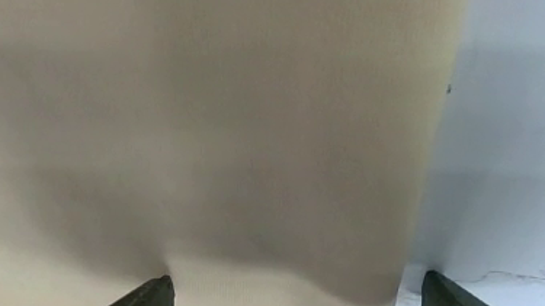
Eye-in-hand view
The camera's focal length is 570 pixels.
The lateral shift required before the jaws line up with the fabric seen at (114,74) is 1.3in to the left.
